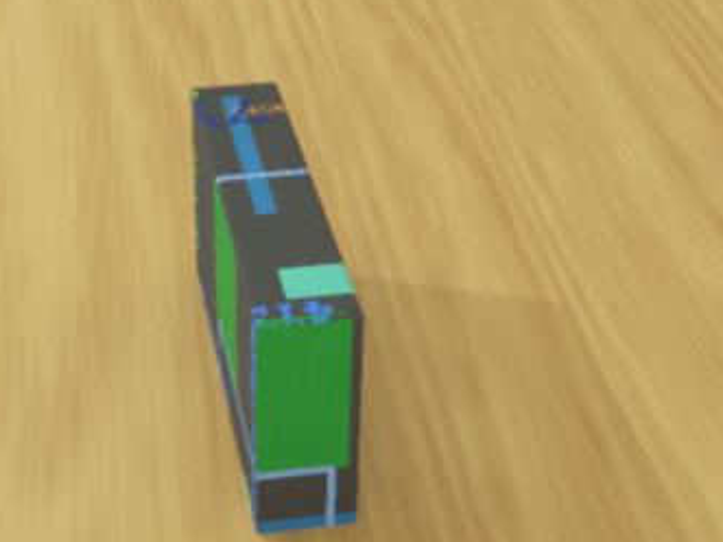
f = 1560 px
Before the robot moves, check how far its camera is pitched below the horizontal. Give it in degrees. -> 34°
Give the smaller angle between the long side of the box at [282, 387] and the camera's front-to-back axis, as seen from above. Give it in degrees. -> 14°
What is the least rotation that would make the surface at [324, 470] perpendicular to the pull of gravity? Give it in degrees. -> 90°
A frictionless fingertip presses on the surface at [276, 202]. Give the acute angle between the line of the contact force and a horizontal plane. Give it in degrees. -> 90°
